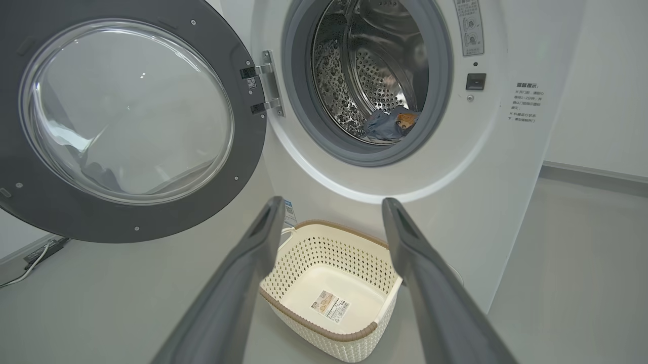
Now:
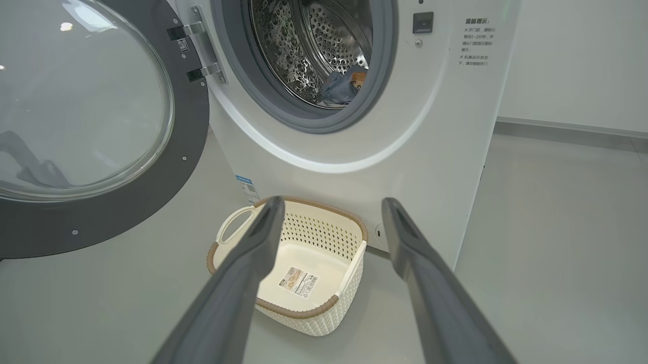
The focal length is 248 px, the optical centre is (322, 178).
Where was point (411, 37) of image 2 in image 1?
[463, 92]
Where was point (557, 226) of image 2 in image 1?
[593, 273]
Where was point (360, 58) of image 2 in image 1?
[400, 98]
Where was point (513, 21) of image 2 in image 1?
[560, 88]
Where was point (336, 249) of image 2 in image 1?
[369, 278]
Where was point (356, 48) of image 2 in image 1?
[395, 88]
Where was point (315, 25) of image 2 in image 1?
[360, 66]
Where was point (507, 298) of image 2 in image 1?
[541, 342]
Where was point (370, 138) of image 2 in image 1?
[415, 175]
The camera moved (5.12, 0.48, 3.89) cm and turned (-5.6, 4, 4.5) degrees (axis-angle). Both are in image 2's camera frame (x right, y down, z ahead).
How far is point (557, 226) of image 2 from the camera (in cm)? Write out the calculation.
In image 1: (593, 273)
Lens distortion: too large to triangulate
Estimated depth ~ 54.8 cm
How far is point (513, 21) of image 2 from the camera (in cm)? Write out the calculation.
In image 1: (560, 88)
Lens distortion: too large to triangulate
Estimated depth ~ 22.3 cm
